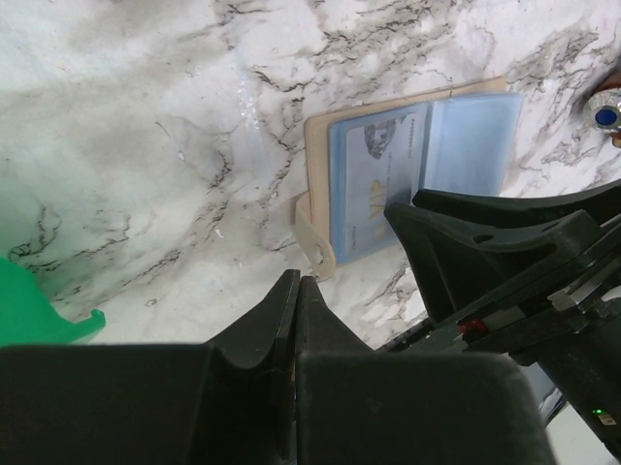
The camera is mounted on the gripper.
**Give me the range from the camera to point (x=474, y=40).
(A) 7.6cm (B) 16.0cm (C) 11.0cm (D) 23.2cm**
D

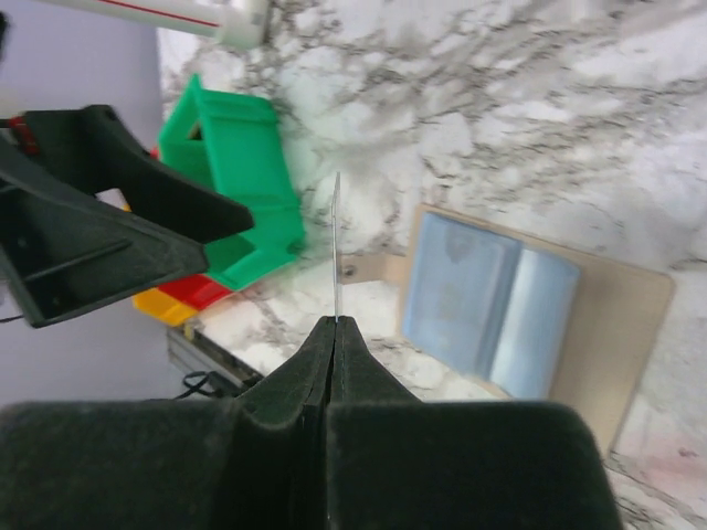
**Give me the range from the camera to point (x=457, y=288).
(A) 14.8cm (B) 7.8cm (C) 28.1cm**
C

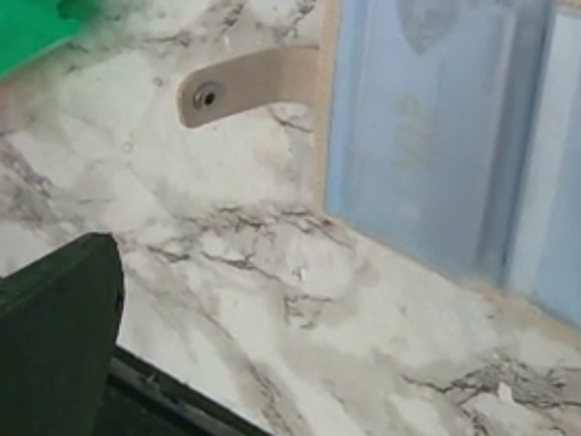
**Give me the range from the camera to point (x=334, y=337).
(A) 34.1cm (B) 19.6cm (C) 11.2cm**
A

